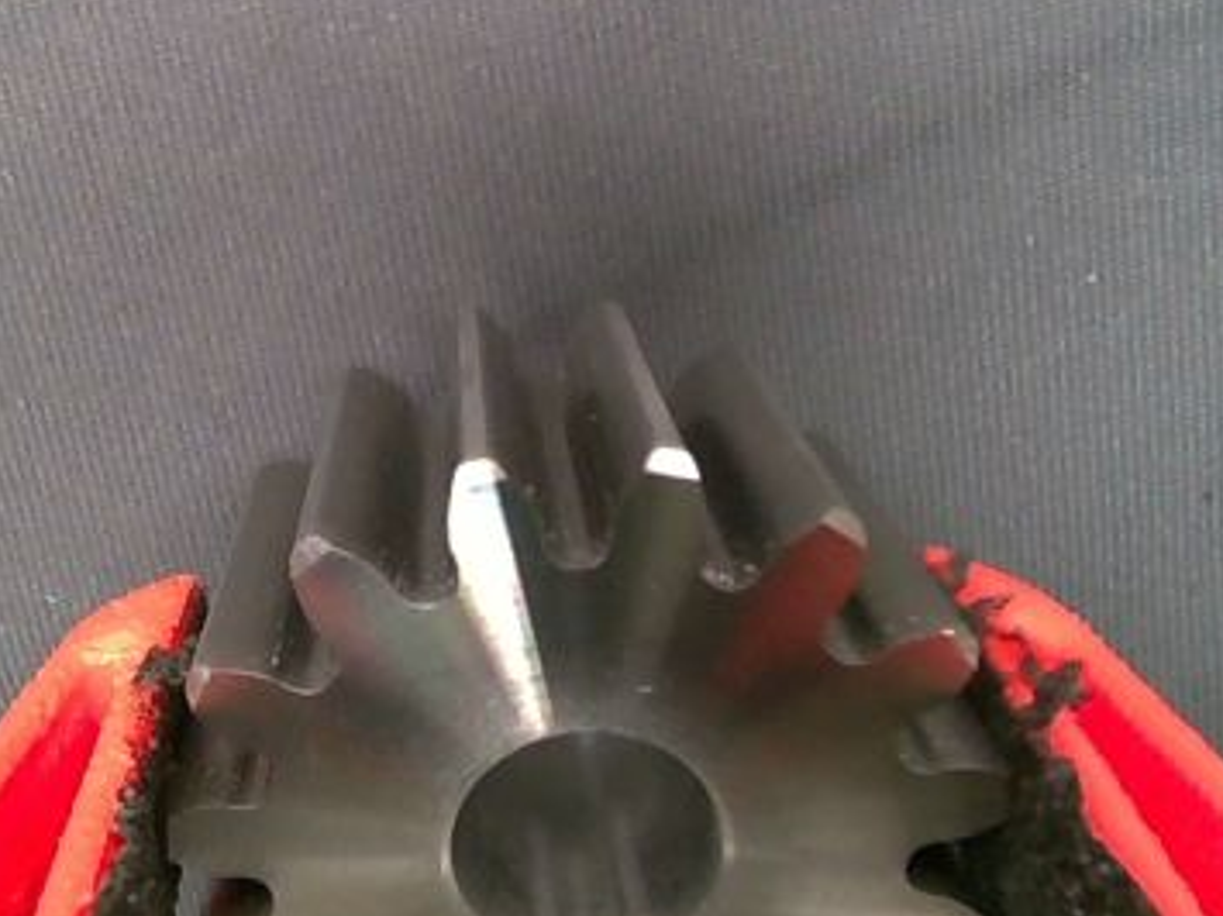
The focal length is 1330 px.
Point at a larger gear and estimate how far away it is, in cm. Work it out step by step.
Location: (587, 735)
Edges: (194, 709), (962, 709)
Apparent span = 962 − 194 = 768 px
Actual span ≈ 4.4 cm
Depth = focal length × actual span ÷ apparent span = 1330 × 4.4 ÷ 768 = 7.6 cm
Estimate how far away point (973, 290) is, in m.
0.124
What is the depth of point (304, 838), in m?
0.075
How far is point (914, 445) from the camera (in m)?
0.125
